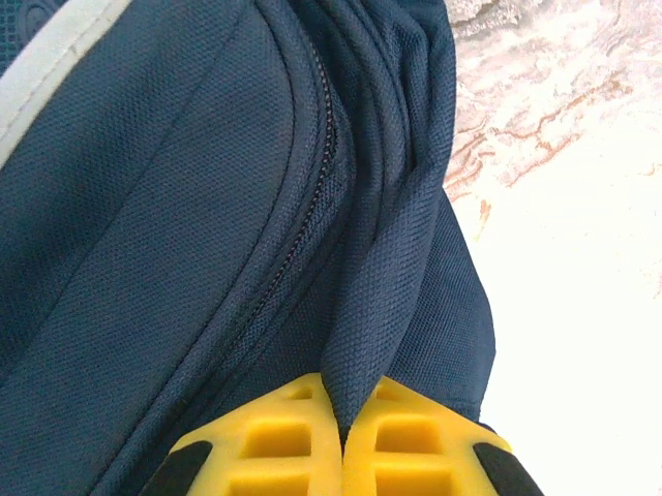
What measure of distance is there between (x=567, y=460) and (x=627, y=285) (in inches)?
3.40

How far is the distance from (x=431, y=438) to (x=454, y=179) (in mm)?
162

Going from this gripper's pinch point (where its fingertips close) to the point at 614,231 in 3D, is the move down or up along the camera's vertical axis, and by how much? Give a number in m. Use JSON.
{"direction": "up", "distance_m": 0.042}

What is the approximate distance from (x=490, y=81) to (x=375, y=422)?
20.5 cm

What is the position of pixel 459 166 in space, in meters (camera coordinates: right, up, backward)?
(0.068, 0.042, -0.209)

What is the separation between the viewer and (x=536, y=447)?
0.596 ft

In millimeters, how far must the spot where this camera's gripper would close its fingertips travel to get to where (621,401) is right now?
164

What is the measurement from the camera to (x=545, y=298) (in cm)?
19.4

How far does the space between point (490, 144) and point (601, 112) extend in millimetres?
61

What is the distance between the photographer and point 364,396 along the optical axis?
0.242 ft

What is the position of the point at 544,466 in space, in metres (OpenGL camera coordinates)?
(0.097, -0.098, -0.180)

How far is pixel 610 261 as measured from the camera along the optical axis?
0.641ft

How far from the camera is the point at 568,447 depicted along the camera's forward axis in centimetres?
18.1

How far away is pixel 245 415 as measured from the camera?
7.2 centimetres

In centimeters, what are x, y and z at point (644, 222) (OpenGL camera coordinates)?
(15.6, 1.3, -19.8)

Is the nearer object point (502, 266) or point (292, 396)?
point (292, 396)

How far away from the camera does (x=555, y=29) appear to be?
0.722 feet

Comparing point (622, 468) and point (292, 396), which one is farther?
point (622, 468)

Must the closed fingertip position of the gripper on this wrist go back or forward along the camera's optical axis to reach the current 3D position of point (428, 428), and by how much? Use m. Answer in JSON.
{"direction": "back", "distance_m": 0.023}

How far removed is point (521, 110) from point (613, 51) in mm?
61

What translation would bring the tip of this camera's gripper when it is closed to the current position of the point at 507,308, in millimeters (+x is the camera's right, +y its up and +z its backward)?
(84, 5, -102)

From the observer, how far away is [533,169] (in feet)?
0.677

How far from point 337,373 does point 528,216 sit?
0.542ft

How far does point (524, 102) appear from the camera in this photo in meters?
0.213
